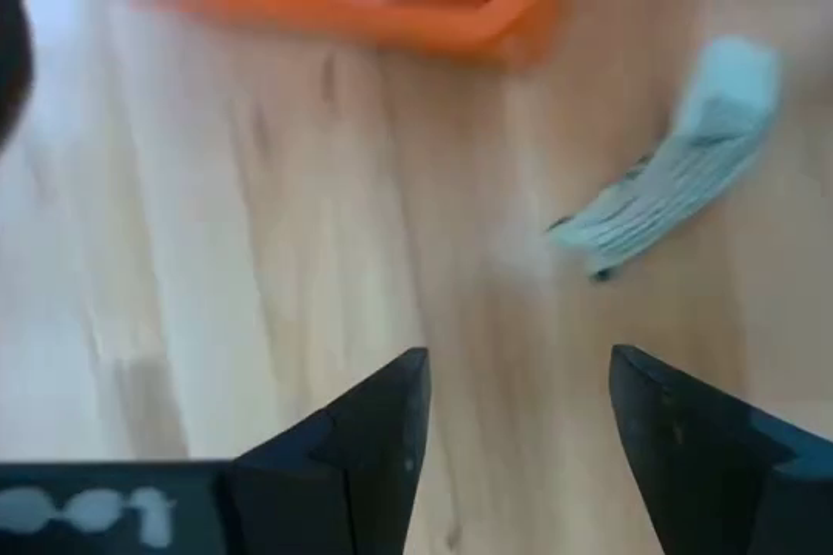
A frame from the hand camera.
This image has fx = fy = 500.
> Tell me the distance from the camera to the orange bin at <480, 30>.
About 6.5 cm.
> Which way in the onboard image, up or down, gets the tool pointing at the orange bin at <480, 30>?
Up.
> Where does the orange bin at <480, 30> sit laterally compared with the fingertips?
1.0 cm to the left.
